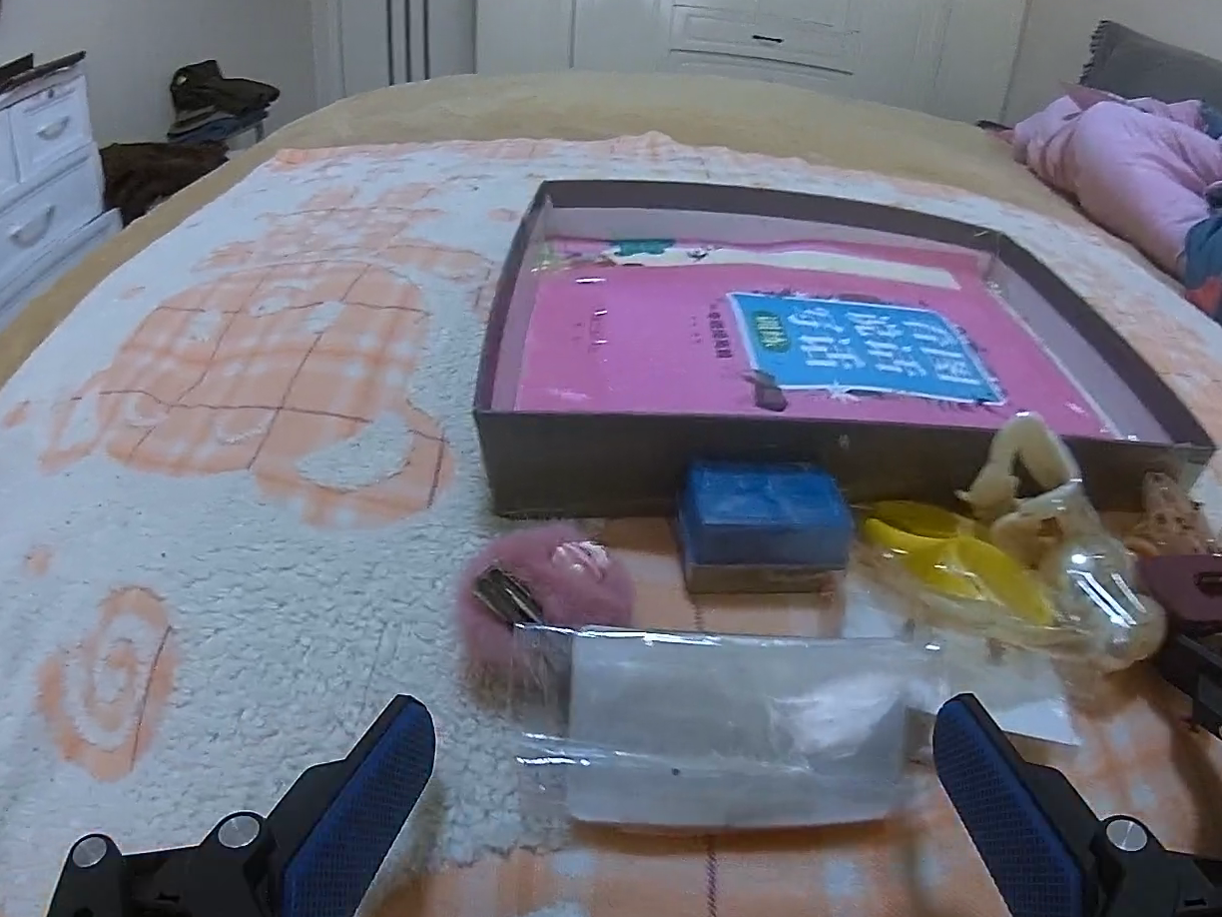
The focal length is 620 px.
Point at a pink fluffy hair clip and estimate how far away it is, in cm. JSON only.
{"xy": [550, 572], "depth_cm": 12.3}
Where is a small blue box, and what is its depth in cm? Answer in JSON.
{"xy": [761, 527], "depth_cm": 15.3}
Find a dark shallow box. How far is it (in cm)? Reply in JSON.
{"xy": [556, 459], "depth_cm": 16.6}
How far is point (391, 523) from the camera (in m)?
0.168
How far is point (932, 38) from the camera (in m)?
1.858
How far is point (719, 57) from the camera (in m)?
1.970
